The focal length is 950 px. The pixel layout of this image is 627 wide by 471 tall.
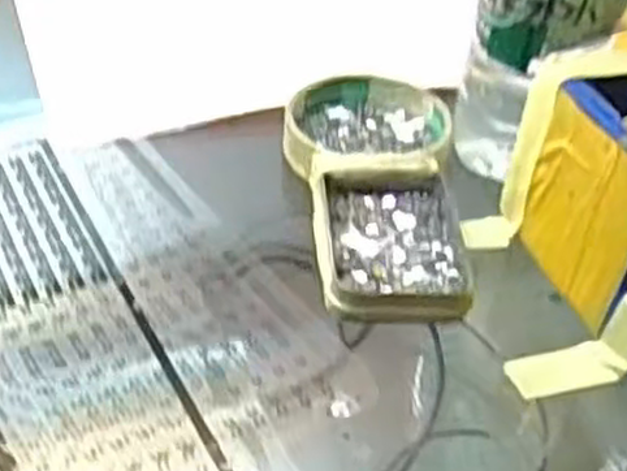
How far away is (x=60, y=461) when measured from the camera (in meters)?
0.322

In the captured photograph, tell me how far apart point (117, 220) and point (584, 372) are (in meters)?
0.209

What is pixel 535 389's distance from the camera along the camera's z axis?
37.5 cm

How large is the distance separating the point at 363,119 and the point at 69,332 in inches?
8.17

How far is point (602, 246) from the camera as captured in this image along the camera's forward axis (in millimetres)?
388

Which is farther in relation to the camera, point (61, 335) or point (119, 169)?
point (119, 169)

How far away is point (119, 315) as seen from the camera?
0.383 metres

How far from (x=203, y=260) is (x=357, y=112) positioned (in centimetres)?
13.8

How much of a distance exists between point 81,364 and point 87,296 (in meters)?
0.041

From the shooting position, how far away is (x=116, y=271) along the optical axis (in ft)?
1.329

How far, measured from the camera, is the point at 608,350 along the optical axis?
391 millimetres

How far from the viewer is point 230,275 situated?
1.344ft

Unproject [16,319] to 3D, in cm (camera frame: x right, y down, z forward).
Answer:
(-12.2, 3.4, 37.5)

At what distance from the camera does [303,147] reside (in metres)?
0.463

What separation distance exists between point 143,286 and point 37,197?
8.1 cm

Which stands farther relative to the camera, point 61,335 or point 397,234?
point 397,234

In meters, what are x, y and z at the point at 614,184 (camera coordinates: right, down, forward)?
(0.111, -0.019, 0.376)

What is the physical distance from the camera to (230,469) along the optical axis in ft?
1.082

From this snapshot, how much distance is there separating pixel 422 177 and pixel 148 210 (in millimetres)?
128

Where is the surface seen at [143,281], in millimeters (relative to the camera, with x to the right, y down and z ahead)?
(-73, 20, 402)
